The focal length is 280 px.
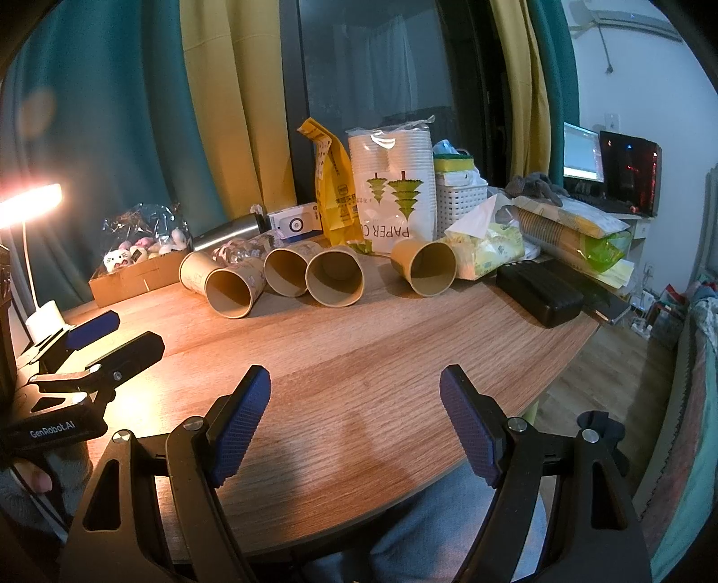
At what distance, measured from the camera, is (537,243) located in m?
0.397

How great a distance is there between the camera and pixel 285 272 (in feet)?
1.352

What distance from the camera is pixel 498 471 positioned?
0.056 m

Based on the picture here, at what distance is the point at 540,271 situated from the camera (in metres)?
0.300

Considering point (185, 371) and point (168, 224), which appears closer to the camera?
point (185, 371)

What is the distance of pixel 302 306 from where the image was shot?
356mm

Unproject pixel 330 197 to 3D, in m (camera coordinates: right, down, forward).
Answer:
(-0.048, -0.181, 0.497)

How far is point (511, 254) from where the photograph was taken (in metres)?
0.331

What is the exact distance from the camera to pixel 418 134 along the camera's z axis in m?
0.353

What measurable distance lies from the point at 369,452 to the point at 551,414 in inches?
40.97

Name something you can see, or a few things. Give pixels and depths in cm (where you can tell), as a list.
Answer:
- lamp [26, 204]
- black case [538, 292]: 26.2 cm

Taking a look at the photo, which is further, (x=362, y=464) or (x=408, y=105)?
(x=408, y=105)

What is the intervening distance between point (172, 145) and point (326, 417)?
56.8cm

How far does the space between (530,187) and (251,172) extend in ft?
1.801

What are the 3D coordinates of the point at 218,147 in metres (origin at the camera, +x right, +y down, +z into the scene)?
(-0.279, -0.297, 0.456)

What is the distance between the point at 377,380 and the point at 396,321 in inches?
3.50

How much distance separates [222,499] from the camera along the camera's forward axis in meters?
0.136

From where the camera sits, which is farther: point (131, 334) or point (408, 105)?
point (408, 105)
